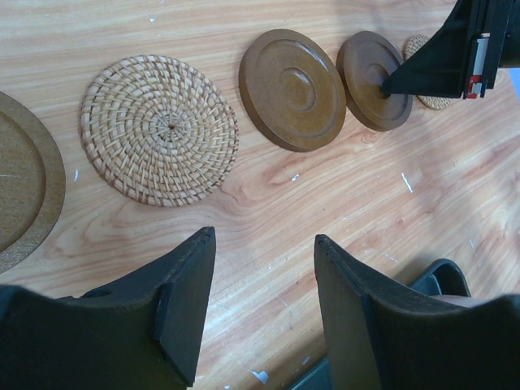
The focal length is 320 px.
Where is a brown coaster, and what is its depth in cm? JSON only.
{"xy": [291, 88], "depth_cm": 27.8}
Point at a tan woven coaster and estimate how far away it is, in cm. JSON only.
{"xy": [159, 130], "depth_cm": 21.6}
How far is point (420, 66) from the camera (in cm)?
30.9
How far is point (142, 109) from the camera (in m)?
0.212
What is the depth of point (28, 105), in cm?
18.4
